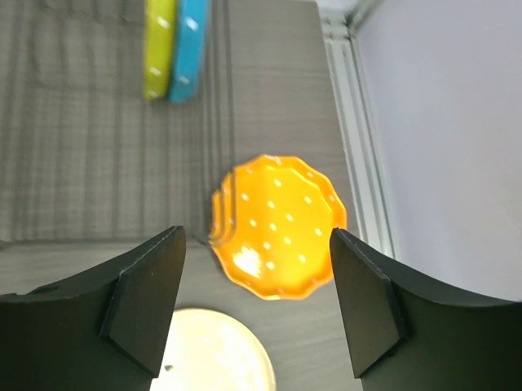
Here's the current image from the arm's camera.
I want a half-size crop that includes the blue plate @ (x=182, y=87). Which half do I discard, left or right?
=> Right
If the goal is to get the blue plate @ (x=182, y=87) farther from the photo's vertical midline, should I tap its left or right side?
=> Right
